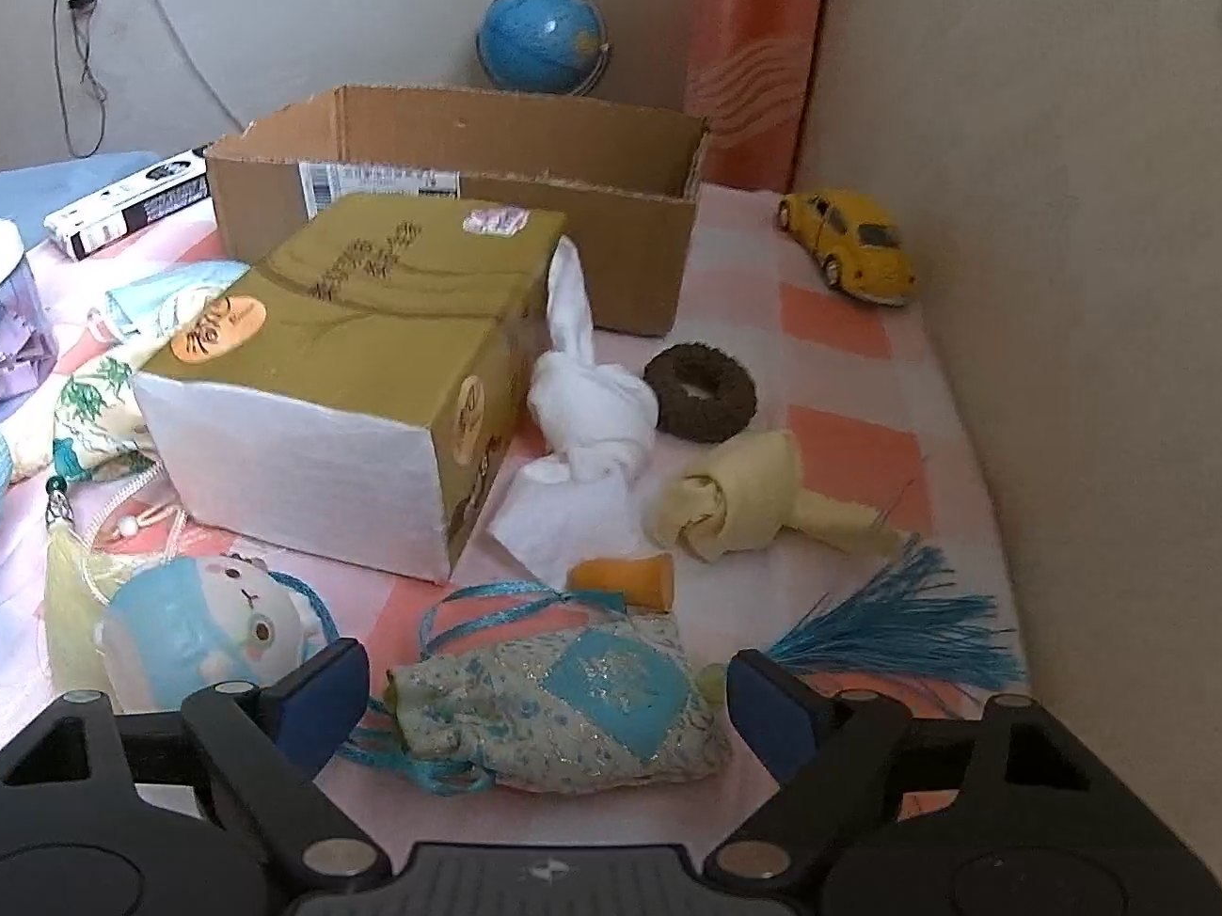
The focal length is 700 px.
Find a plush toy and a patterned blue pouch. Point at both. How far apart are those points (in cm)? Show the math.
Plush toy: at (215, 628), depth ≈ 13.1 cm
Patterned blue pouch: at (563, 712), depth ≈ 14.4 cm
Difference in the image plane ≈ 7.4 cm
Depth difference = 14.4 - 13.1 = 1.3 cm
Total distance = sqrt(difference in the image plane^2 + depth difference^2) = sqrt(7.4^2 + 1.3^2) = 7.5 cm
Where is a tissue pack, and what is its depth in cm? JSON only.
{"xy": [328, 373], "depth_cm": 16.5}
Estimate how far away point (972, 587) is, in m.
0.199
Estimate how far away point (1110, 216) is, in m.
0.162
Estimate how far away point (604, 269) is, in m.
0.267
